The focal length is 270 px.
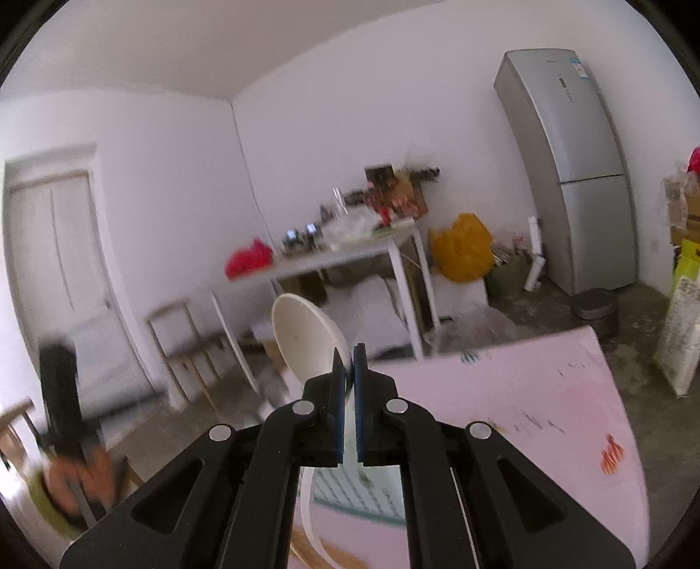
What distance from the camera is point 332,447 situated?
69 mm

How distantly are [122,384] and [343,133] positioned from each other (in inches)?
103.98

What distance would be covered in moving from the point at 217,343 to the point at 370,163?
1763mm

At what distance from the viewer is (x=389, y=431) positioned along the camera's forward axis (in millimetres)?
74

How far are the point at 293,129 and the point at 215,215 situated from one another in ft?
3.515

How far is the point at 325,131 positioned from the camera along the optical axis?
206.3 centimetres

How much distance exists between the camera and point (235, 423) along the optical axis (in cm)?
126.2

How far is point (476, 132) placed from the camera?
1616 millimetres

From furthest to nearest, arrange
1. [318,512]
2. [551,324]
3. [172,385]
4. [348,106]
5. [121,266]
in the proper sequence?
[348,106] > [172,385] > [121,266] > [551,324] > [318,512]

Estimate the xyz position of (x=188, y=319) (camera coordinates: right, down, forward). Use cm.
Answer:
(-113.6, 20.3, 171.4)

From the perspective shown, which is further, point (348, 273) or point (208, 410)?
point (348, 273)

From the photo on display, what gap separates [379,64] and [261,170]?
60.17 inches

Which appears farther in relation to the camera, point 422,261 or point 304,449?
point 422,261

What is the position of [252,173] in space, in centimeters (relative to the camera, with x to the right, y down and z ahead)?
(-95.6, -121.0, 247.6)

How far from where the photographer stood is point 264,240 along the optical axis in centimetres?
261.1

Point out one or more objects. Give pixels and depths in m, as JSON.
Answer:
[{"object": "white ladle", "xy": [306, 342], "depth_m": 0.145}]

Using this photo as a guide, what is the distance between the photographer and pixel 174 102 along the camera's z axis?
1692 mm

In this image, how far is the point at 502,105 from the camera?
4.662ft
